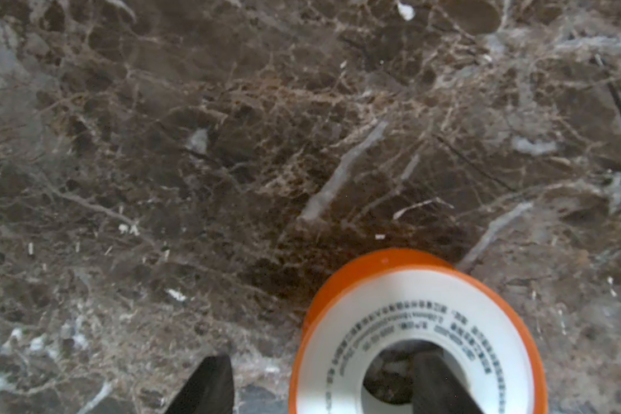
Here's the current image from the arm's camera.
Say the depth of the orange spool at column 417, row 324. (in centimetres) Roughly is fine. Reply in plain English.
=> The orange spool at column 417, row 324 has a depth from the camera of 11 cm.
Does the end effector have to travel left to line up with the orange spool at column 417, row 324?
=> no
